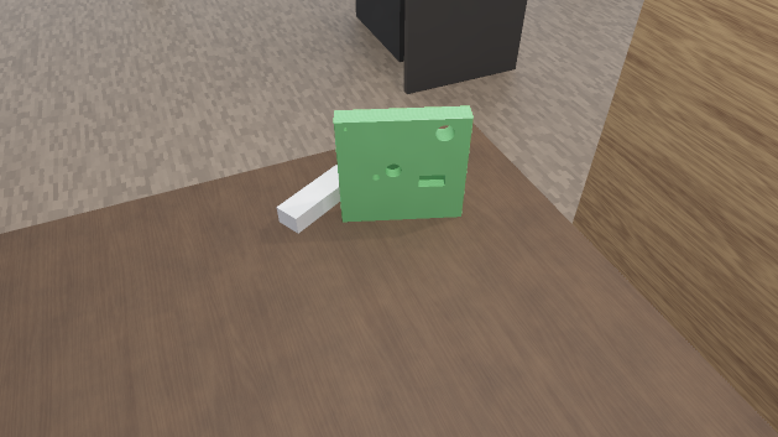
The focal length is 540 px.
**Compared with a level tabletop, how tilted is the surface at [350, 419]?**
0°

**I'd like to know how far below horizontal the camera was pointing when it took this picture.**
43°

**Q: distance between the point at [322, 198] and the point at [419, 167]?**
133 mm

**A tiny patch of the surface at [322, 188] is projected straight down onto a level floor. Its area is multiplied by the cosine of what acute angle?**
1°

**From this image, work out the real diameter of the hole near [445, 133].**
21 mm

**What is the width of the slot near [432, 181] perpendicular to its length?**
17 mm

